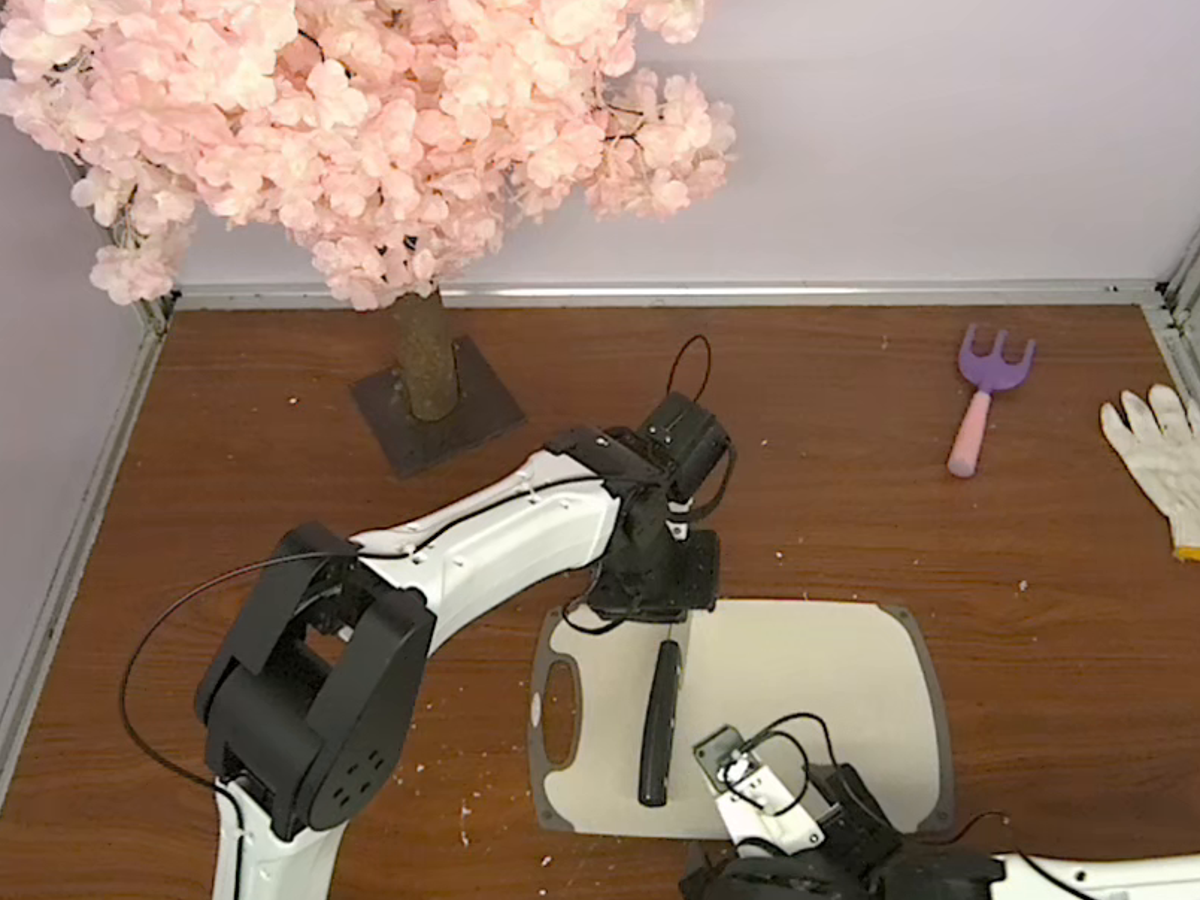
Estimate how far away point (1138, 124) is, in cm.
112.1
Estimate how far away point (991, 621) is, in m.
0.97
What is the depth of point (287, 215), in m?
0.75
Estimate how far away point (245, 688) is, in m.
0.54
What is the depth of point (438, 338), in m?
1.03
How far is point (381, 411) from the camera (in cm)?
113.7
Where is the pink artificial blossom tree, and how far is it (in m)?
(373, 52), 0.735 m
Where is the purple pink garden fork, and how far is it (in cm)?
(990, 373), 114.7 cm
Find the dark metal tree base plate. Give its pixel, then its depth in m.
(484, 411), 1.139 m
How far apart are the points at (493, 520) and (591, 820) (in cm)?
37.1
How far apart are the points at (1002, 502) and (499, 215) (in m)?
0.56
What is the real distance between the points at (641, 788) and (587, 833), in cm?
7.7
